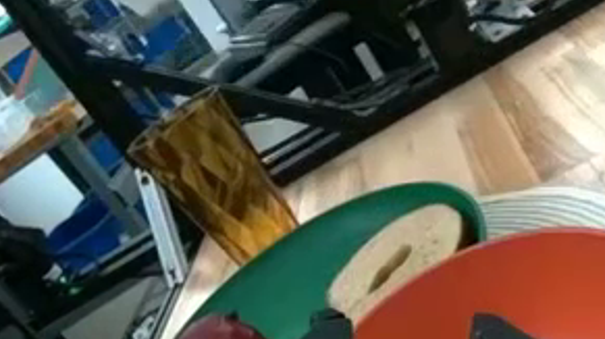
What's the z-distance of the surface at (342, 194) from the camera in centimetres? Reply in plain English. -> Somewhere near 67.2cm.
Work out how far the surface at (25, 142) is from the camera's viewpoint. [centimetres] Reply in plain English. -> 248.4cm from the camera.
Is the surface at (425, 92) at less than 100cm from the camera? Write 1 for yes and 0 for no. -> 1
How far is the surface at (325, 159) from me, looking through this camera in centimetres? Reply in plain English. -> I'd estimate 78.5cm.
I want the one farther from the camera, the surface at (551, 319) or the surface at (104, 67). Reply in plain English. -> The surface at (104, 67) is the farther one.
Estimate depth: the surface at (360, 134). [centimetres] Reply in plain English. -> 77.2cm or so.
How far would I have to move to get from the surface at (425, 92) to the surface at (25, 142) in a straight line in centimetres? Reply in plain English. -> 205.8cm or so.
